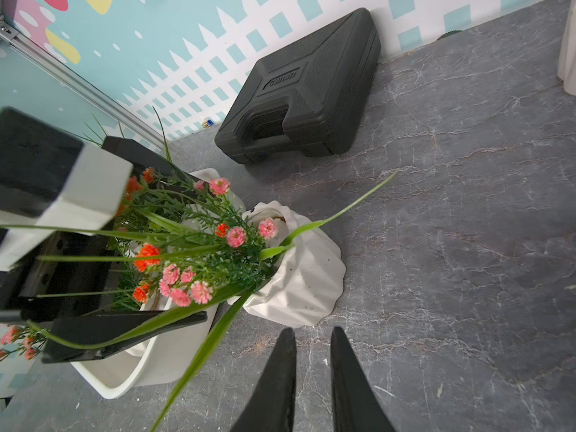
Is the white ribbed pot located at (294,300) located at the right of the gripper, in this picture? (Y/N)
N
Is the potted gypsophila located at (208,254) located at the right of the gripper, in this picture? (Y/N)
N
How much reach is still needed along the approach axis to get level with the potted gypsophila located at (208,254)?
4.3 centimetres
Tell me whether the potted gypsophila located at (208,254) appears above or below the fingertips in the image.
Above
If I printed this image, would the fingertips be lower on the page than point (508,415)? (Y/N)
N
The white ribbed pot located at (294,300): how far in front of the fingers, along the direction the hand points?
7.2 centimetres
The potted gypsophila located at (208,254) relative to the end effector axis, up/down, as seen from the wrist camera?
Up by 1.0 centimetres
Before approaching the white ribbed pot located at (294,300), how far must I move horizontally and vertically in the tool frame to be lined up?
Left by 1.6 centimetres and down by 5.0 centimetres
